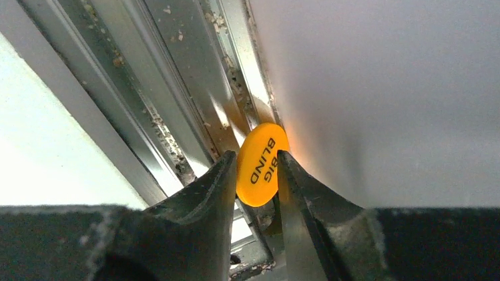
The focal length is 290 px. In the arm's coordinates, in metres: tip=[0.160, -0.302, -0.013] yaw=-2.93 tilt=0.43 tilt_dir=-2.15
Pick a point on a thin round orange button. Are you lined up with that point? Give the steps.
Thin round orange button: at (266, 141)
Spot straight below the gripper: (255, 153)
Offset right in the picture ≈ 0.008 m
Offset up in the picture ≈ 0.001 m
Picture right, in the arm's axes = (cos(yaw), sin(yaw)) = (cos(-2.93), sin(-2.93)) = (-0.978, -0.210)
Picture up, in the arm's axes = (-sin(yaw), cos(yaw)) = (0.210, -0.978)
Move = offset right × picture right + offset up × picture up = 0.008 × (-0.978, -0.210) + 0.001 × (0.210, -0.978) = (-0.008, -0.003) m
Target = tip + move = (0.160, -0.302) + (-0.008, -0.003) = (0.152, -0.305) m
Length of the move = √((-0.008)² + (-0.003)²) = 0.009 m
Lined up (within 0.02 m)? 0.009 < 0.02, so yes
